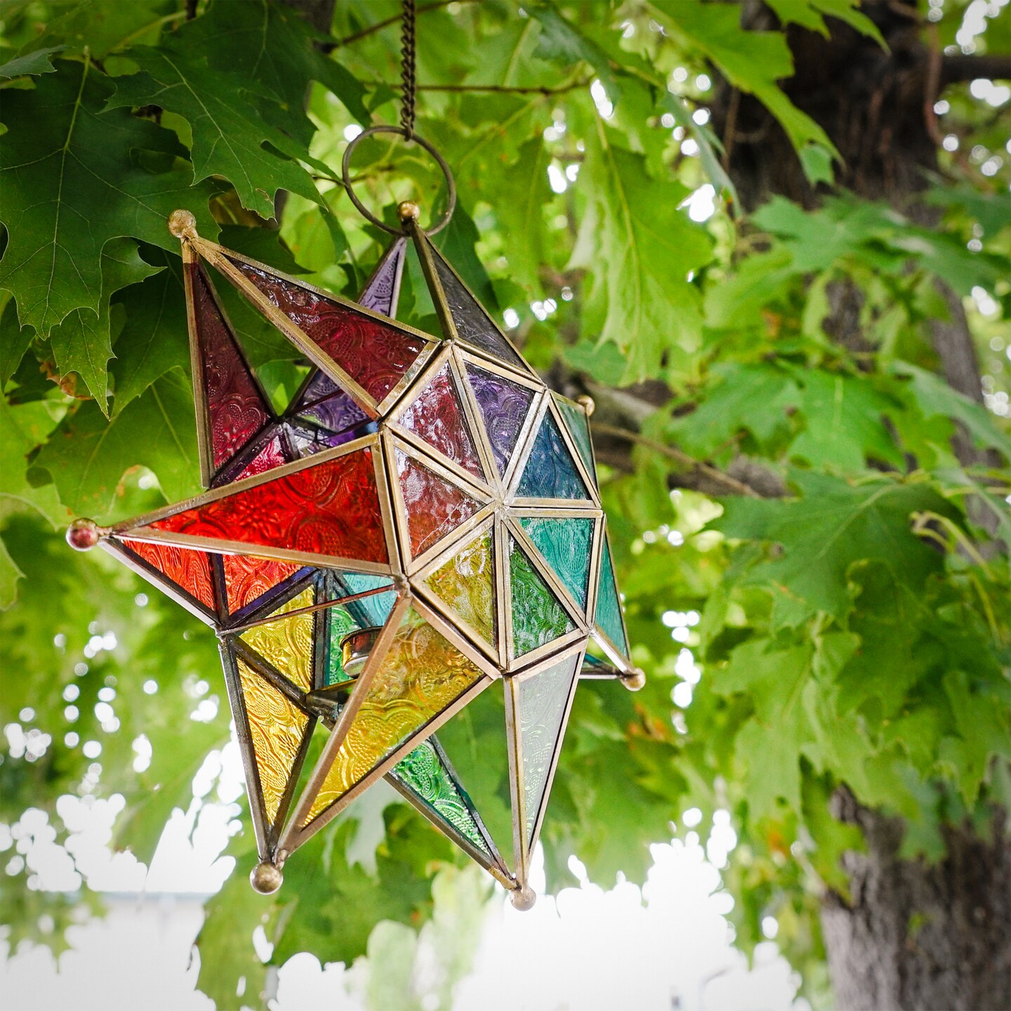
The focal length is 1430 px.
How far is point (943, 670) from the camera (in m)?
0.783
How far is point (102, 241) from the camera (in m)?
0.531
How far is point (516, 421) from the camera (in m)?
0.501
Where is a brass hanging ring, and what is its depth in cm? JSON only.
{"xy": [408, 140], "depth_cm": 60.2}
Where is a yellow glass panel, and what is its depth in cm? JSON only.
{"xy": [399, 703], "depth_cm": 48.4}
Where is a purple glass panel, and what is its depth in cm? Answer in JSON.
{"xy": [225, 379], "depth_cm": 51.7}
